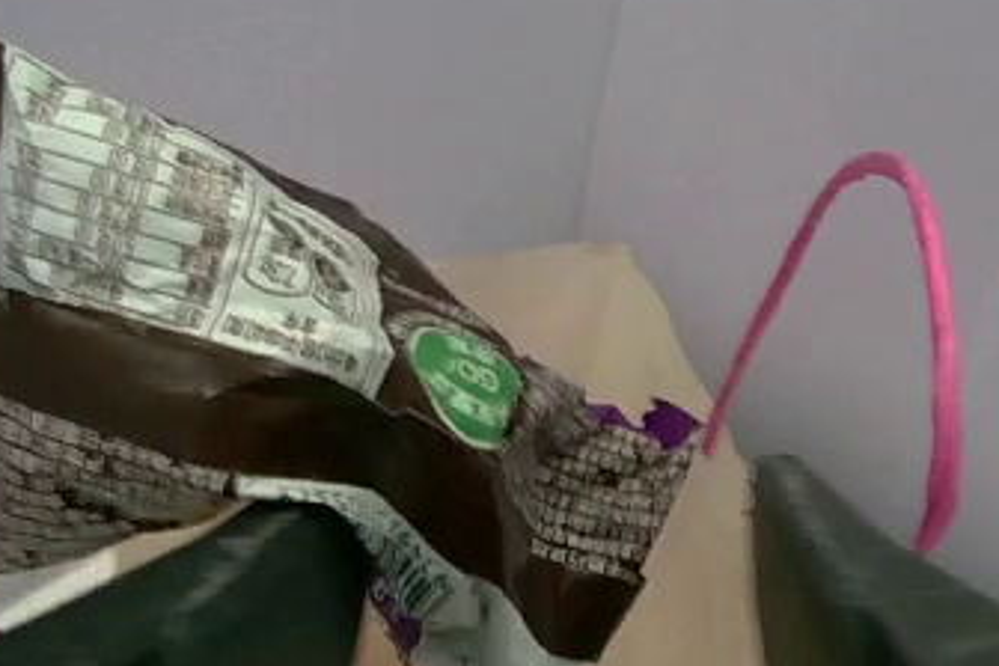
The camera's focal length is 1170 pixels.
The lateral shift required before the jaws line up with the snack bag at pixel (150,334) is 3.8cm left.
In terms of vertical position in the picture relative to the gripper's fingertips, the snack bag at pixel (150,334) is further up.
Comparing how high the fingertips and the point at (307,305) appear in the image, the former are lower.
